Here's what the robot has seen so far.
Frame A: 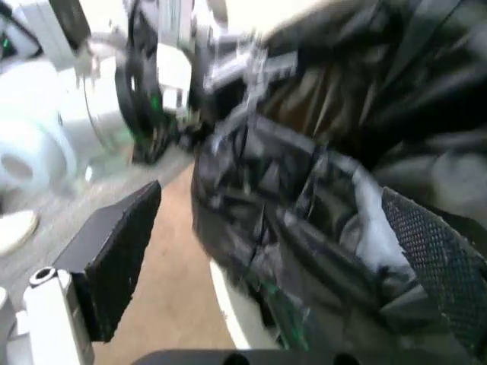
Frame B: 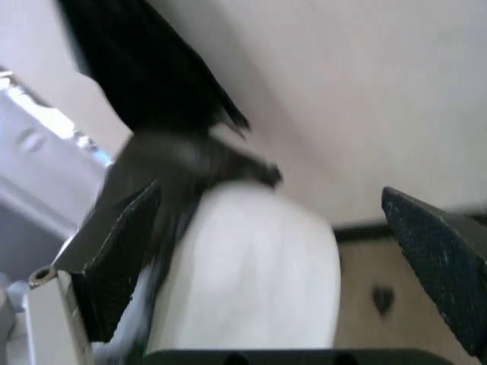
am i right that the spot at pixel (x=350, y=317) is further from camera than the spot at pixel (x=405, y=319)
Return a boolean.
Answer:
True
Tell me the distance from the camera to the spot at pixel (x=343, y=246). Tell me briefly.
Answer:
The depth is 25.1in.
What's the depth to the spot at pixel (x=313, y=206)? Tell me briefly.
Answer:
The depth is 24.5in.
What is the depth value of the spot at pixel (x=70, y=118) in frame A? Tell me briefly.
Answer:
About 8.6in.
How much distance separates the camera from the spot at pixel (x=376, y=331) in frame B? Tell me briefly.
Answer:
19.9in or so.
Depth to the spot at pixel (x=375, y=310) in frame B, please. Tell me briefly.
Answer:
20.6in from the camera.
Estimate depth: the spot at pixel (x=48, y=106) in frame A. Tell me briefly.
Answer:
I'd say 8.4in.
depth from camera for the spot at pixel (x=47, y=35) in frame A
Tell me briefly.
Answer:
Close to 7.7in.
